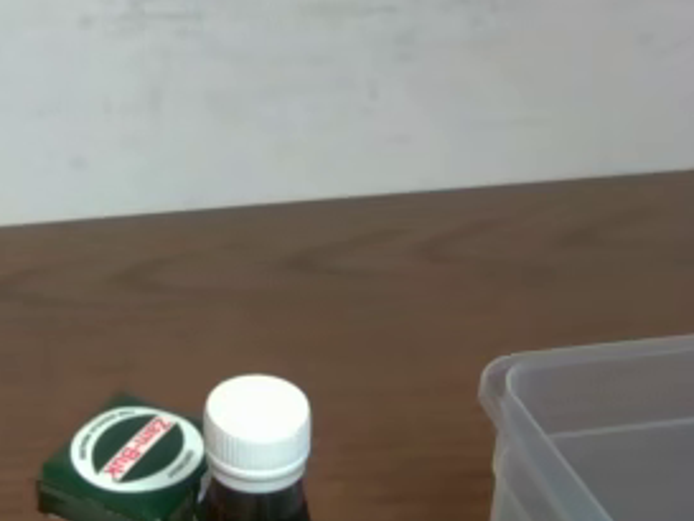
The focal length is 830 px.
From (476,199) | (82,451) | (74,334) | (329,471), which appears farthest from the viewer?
(476,199)

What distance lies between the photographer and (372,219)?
625mm

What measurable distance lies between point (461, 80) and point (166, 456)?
15.62 inches

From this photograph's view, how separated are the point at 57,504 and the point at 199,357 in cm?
14.1

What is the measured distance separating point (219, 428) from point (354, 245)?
0.37 m

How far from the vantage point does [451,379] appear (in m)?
0.45

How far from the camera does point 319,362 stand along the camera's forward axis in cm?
45.1

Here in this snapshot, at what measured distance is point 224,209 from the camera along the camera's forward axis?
2.054 ft

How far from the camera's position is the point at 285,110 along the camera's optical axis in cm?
59.8

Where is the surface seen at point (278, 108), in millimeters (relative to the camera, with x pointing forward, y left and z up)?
(595, 51, 107)

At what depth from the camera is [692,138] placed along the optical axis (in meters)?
0.72

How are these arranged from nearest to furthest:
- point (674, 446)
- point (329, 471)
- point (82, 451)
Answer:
1. point (674, 446)
2. point (82, 451)
3. point (329, 471)

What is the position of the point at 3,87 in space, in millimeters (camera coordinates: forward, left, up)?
(529, 228, 116)

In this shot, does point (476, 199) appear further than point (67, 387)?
Yes

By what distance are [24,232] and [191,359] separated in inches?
8.41

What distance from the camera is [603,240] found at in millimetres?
612

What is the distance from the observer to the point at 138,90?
55.8 centimetres

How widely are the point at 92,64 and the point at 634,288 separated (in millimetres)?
374

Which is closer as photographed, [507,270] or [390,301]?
[390,301]

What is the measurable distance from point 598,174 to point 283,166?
0.26 meters

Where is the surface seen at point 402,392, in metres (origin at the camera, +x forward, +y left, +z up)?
(0.431, -0.027, -0.068)

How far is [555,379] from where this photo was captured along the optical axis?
0.873 feet

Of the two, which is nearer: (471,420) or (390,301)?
(471,420)
